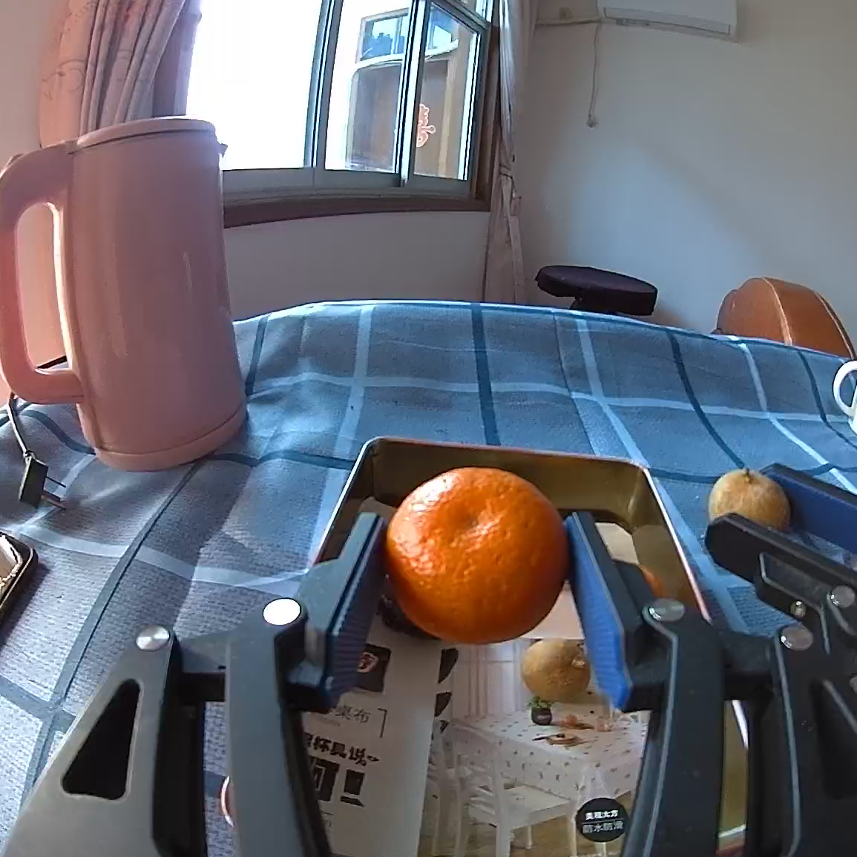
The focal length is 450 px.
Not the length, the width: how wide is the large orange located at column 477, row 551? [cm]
About 4.3 cm
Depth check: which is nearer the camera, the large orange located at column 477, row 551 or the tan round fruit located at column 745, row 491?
The large orange
